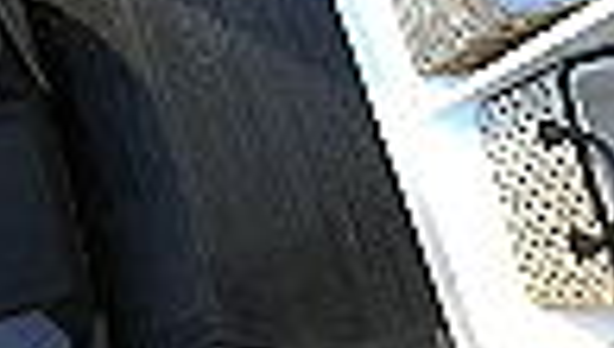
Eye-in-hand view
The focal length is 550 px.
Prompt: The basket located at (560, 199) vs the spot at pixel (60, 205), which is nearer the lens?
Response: The closer one is the spot at pixel (60, 205).

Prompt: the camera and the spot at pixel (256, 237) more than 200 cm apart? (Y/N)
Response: N.

